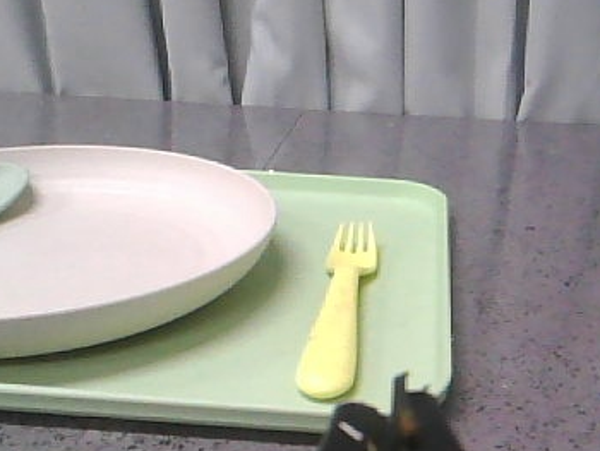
* **the surface at (69, 386) or the surface at (252, 127) in front:** The surface at (69, 386)
* **the surface at (199, 30) compared to the plate located at (88, 244), nearer:** The plate located at (88, 244)
